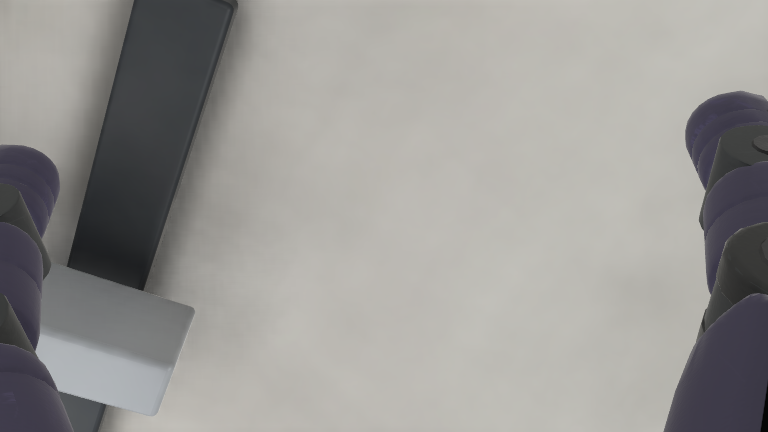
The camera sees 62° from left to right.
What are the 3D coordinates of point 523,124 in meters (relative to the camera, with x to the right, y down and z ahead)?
(0.045, -0.030, 0.206)

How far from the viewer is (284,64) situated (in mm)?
195

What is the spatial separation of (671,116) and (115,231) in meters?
0.18

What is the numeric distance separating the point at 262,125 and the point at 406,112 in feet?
0.15

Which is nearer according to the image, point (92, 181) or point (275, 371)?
point (92, 181)

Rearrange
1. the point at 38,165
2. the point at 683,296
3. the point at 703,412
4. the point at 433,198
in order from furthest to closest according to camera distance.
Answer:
the point at 683,296 → the point at 433,198 → the point at 38,165 → the point at 703,412

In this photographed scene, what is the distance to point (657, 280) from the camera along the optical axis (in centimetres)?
23.7

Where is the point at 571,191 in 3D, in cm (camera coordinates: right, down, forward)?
(6.4, -0.8, 21.8)

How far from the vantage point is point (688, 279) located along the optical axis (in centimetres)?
23.7

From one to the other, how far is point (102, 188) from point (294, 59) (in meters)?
0.07

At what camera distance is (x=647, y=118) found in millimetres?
207

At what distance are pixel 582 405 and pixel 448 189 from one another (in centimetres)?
11.7

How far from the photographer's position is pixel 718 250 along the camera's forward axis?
0.316 feet

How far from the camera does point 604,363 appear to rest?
255mm

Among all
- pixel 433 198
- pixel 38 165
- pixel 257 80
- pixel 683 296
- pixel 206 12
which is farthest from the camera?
pixel 683 296

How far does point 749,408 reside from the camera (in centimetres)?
6.6

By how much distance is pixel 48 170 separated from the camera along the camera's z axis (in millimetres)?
132

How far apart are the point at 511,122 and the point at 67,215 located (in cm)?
15.1

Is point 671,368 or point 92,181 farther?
point 671,368

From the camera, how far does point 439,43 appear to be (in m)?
0.19

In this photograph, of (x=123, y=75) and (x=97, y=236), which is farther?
(x=97, y=236)

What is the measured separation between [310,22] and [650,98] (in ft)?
0.36

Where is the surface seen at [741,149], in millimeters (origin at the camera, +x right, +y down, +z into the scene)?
(62, -12, 110)
